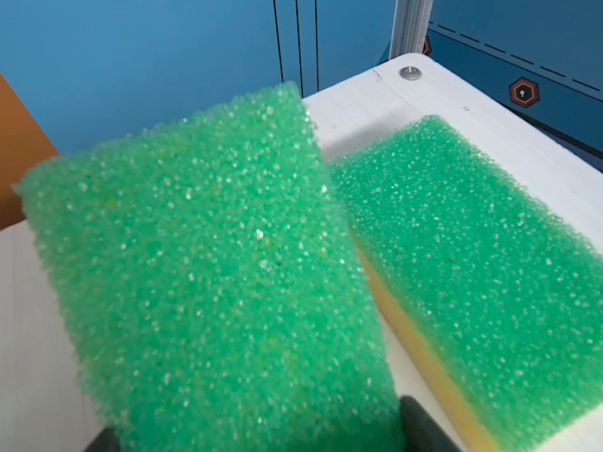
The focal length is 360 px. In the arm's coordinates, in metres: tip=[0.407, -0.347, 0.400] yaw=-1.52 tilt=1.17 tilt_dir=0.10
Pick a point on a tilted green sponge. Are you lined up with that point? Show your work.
Tilted green sponge: at (215, 286)
Where the gripper would land if it went straight down: (269, 421)
Error right in the image ≈ -0.008 m
Error up in the image ≈ 0.018 m
Image right, in the arm's axes = (cos(yaw), sin(yaw)) = (cos(-1.52), sin(-1.52)) = (0.051, -0.999)
Image up, in the arm's axes = (-sin(yaw), cos(yaw)) = (0.999, 0.051)
Move = error right × image right + error up × image up = -0.008 × (0.051, -0.999) + 0.018 × (0.999, 0.051) = (0.018, 0.009) m
Goal = tip + move = (0.407, -0.347) + (0.018, 0.009) = (0.425, -0.338) m
Length of the move = √(0.018² + 0.009²) = 0.02012 m
Lined up (within 0.02 m)? 0.02012 ≥ 0.02, so no
